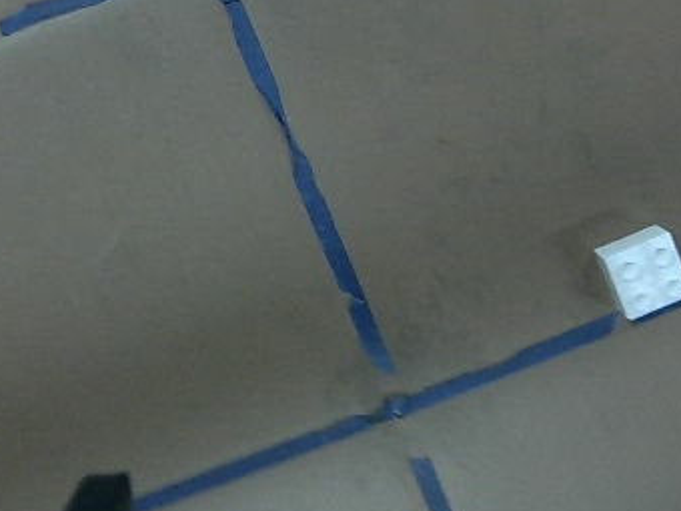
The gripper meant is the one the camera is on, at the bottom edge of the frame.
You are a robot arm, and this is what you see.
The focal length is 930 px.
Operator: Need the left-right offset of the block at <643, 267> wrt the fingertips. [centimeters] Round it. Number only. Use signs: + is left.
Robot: -12
